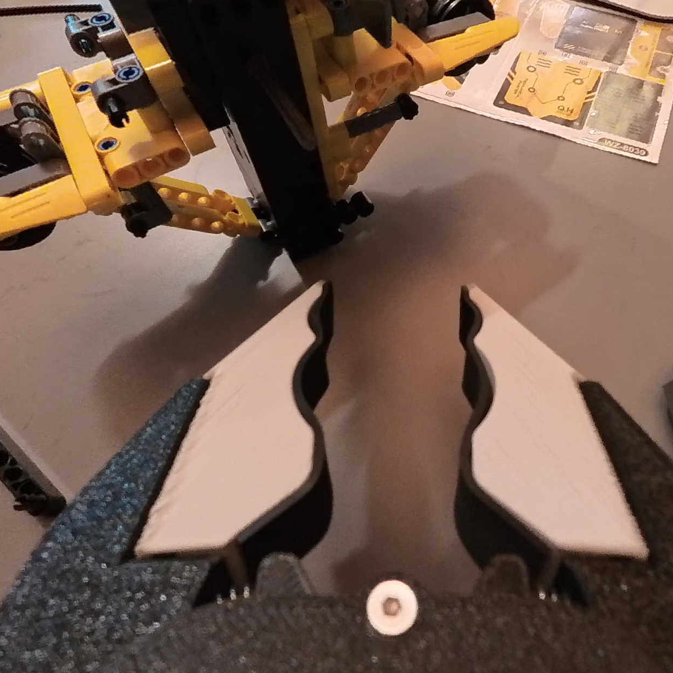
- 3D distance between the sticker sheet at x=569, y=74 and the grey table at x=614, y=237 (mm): 119
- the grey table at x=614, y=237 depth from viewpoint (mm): 188
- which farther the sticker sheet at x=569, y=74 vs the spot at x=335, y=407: sticker sheet at x=569, y=74
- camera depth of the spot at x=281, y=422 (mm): 85
